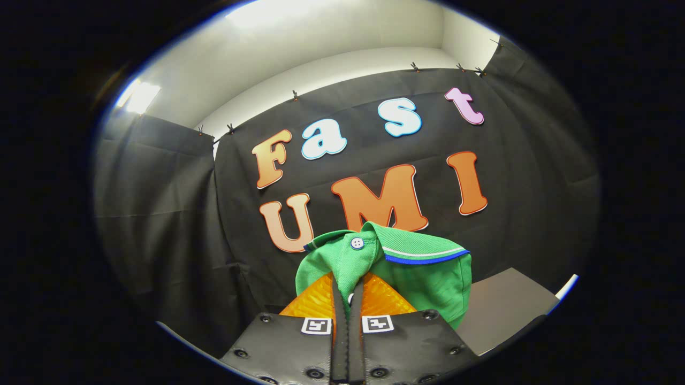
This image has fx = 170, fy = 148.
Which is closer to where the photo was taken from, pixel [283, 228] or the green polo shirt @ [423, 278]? the green polo shirt @ [423, 278]
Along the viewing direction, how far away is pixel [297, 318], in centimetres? around 6.2 centimetres
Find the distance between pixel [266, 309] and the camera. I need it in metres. around 0.759 metres
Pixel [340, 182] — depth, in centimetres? around 78.6 centimetres
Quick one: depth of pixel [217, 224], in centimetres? around 83.5 centimetres
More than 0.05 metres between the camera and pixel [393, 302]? yes
